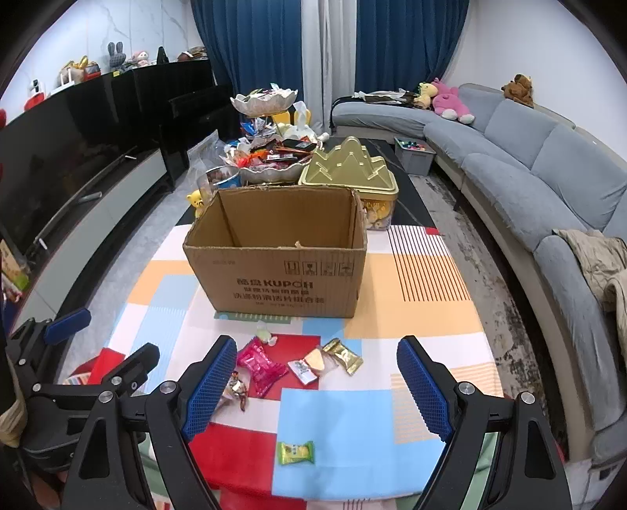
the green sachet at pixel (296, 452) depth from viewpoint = 22.9 cm.
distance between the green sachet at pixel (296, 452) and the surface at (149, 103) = 219.1 cm.
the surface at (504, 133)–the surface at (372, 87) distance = 148.4 cm.
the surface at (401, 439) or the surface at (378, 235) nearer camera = The surface at (401, 439).
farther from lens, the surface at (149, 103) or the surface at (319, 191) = The surface at (149, 103).
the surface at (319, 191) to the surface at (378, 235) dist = 20.3 cm.
